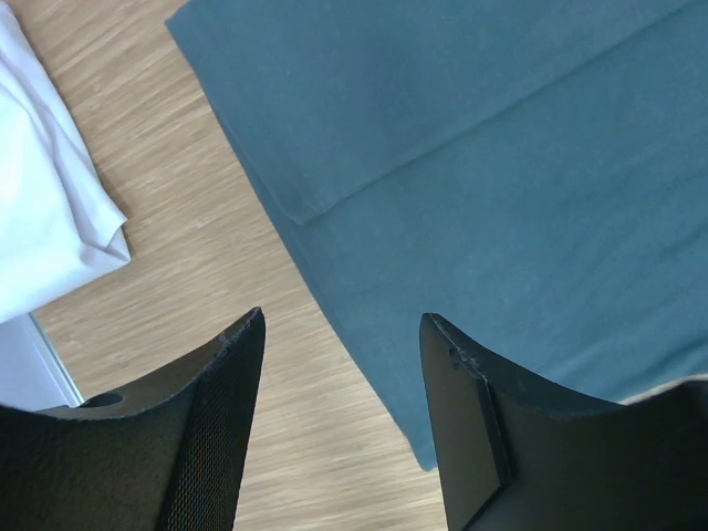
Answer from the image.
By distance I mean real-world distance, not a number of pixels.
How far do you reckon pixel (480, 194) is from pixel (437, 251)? ~4.3 centimetres
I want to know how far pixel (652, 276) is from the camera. ~24.8 centimetres
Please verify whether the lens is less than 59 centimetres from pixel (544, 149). yes
